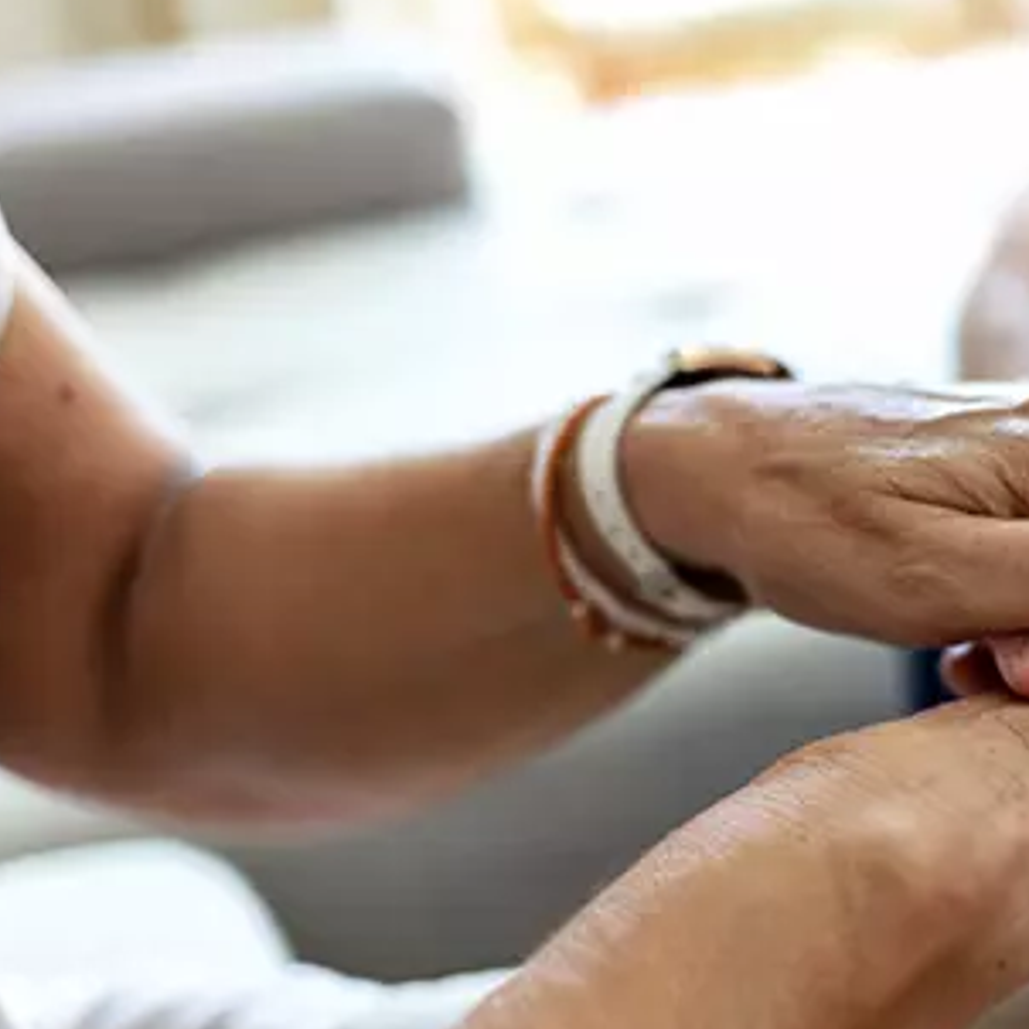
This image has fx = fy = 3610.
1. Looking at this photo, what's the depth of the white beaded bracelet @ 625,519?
It's roughly 0.739 m from the lens.
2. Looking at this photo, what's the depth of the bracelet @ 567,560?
It's roughly 0.750 m from the lens.
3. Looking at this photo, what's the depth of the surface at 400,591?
It's roughly 0.763 m from the lens.
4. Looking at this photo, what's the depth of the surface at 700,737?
It's roughly 0.969 m from the lens.
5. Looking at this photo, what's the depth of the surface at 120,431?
It's roughly 0.766 m from the lens.
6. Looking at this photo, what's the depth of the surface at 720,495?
It's roughly 0.718 m from the lens.
